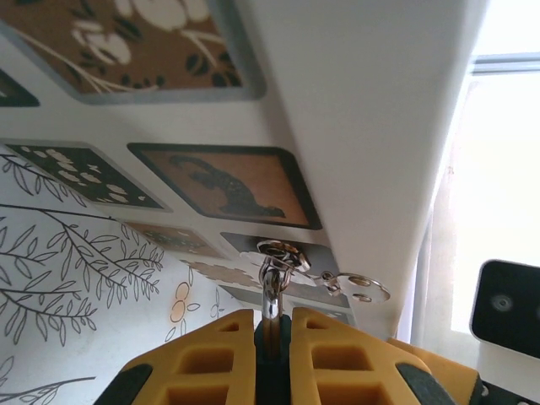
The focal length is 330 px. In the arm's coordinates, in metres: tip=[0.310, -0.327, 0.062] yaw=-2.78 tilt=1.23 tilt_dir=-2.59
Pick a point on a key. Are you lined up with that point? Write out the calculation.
Key: pixel (270, 291)
Spot straight below the gripper: (132, 296)
Gap right in the image ≈ -0.006 m (as if seen from straight overhead; perspective puts the point's pixel right of the landing spot)
Gap up in the image ≈ 0.014 m
Image right, in the arm's axes = (cos(yaw), sin(yaw)) = (cos(-2.78), sin(-2.78)) = (-0.935, -0.354)
Image up, in the arm's axes = (-sin(yaw), cos(yaw)) = (0.354, -0.935)
Move = gap right × image right + gap up × image up = -0.006 × (-0.935, -0.354) + 0.014 × (0.354, -0.935) = (0.011, -0.011) m
New position = tip + move = (0.310, -0.327) + (0.011, -0.011) = (0.321, -0.338) m
Length of the move = √(0.011² + (-0.011)²) = 0.016 m
Lined up (within 0.02 m)? 0.016 < 0.02, so yes
